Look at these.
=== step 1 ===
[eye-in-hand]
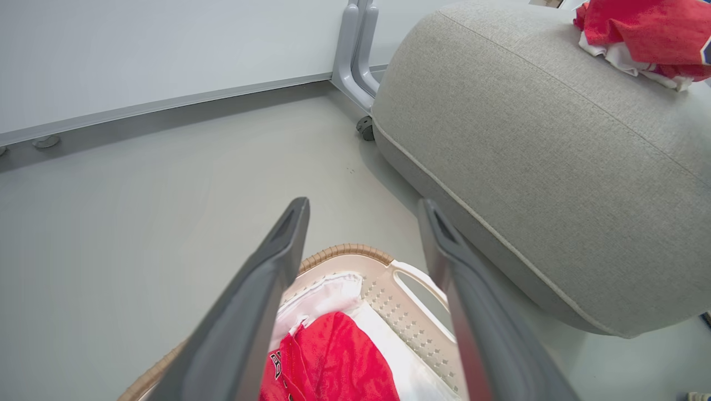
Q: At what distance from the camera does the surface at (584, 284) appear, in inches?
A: 13.9
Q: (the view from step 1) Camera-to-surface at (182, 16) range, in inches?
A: 16.1
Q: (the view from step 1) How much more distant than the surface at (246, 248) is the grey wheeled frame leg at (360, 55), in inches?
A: 10.7
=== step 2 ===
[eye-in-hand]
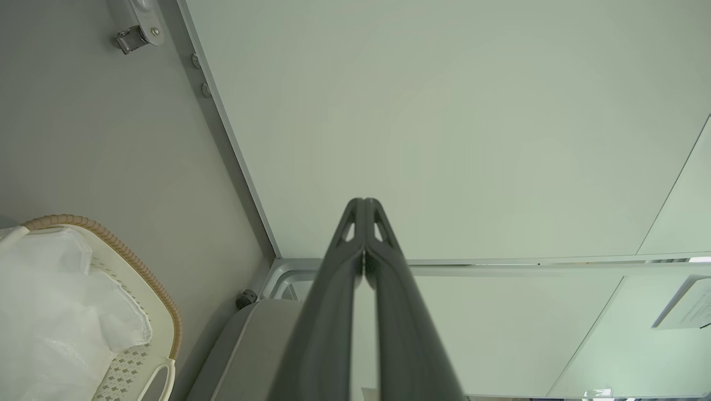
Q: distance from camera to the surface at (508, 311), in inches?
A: 38.0
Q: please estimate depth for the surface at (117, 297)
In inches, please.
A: 15.3
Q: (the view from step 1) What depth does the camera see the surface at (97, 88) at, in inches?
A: 15.6
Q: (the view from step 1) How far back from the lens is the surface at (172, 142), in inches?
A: 20.6
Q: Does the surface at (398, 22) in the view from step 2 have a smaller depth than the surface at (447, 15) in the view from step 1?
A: no
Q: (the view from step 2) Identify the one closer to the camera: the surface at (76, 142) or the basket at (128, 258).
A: basket at (128, 258)
